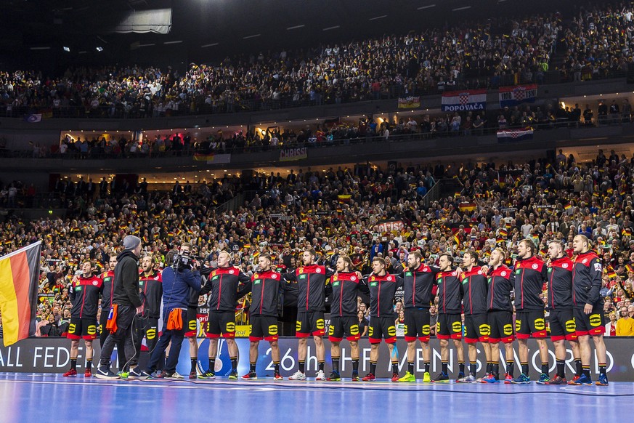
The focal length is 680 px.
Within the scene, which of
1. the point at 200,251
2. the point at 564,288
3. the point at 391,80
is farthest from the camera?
the point at 391,80

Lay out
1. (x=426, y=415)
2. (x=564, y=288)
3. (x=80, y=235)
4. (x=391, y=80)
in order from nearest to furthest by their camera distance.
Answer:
(x=426, y=415), (x=564, y=288), (x=80, y=235), (x=391, y=80)

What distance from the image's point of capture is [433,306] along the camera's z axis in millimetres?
16812

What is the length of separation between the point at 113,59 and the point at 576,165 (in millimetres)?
36512

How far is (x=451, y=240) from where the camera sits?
82.4 ft

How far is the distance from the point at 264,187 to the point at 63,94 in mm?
18494

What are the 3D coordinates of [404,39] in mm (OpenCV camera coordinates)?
(6083, -11989, 47375)

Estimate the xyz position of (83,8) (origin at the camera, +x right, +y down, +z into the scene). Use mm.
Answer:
(-17238, -15009, 50188)

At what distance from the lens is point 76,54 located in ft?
175

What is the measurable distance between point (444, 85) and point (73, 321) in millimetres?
30749

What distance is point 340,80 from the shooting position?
4528 cm

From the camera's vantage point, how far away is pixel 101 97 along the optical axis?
49.1m

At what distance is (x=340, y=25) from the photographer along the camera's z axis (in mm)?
51094

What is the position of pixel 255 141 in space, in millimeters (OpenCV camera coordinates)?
(-4002, -4598, 44531)

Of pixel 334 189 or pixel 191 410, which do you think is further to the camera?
pixel 334 189

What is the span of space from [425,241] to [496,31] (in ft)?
77.0

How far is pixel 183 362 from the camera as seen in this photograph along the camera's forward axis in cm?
1625

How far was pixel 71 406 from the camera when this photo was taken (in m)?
7.29

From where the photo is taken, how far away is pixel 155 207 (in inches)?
1566

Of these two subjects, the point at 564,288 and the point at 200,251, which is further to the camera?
the point at 200,251

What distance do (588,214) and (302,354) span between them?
52.9 ft

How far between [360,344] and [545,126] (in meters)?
26.0

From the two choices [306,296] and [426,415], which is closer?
[426,415]
